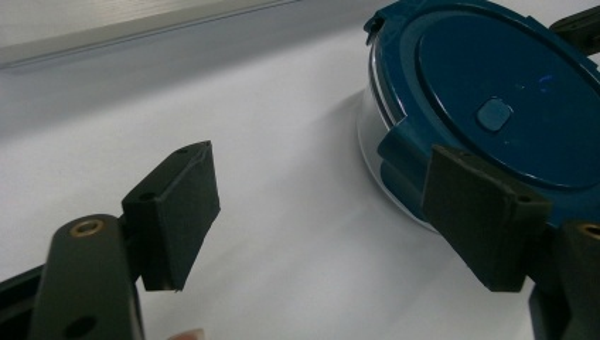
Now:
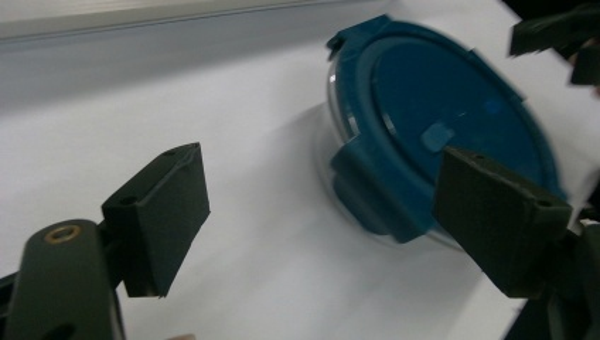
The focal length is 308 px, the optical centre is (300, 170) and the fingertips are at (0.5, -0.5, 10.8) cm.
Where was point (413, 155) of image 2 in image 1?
[469, 135]
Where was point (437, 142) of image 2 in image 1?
[497, 119]
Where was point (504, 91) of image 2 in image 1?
[570, 59]
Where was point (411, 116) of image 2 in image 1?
[463, 94]
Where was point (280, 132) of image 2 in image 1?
[320, 123]
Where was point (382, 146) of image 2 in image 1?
[434, 127]
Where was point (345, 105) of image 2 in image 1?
[390, 86]
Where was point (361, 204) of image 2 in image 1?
[415, 192]
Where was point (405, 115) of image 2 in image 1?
[457, 93]
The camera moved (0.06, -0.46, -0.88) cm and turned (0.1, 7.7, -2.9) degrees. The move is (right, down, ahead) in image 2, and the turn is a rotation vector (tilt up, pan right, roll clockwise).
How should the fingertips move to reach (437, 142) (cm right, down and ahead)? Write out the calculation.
Match in image 1: (497, 119)
Lens distortion: small
Corrected for the turn = (497, 119) rotated by (-0.1, -7.7, 2.9) degrees = (445, 131)
Disparity in y = 131 - 142 = -11 px
Pixels from centre = 131 - 170 = -39 px
Depth = (focal length * move down - pixels from centre * move ahead) / disparity = (308 * (-0.46) - (-39) * (-0.88)) / (-11) = (-141.68 - 34.32) / (-11) = -176 / (-11) = 16.0 cm
Right of the camera = (x - centre x) * depth / focal length = (437 - 300) * 16.0 / 308 = 7.1 cm
Down from the camera = (y - centre y) * depth / focal length = (142 - 170) * 16.0 / 308 = -1.5 cm
Offset = (right, down, depth) - fingertips = (7.1, -1.5, 16.0) - (0.5, -0.5, 10.8) = (6.6, -1.0, 5.2) cm
Between the fingers? no
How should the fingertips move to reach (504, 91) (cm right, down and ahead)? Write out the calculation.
Match in image 1: (570, 59)
Lens distortion: small
Corrected for the turn = (570, 59) rotated by (-0.1, -7.7, 2.9) degrees = (509, 82)
Disparity in y = 82 - 91 = -9 px, too small to triangulate
Depth ~ 19.9 cm
Right of the camera = (x - centre x) * depth / focal length = (504 - 300) * 19.9 / 308 = 13.2 cm
Down from the camera = (y - centre y) * depth / focal length = (91 - 170) * 19.9 / 308 = -5.1 cm
Offset = (right, down, depth) - fingertips = (13.2, -5.1, 19.9) - (0.5, -0.5, 10.8) = (12.7, -4.6, 9.1) cm
Between the fingers? no
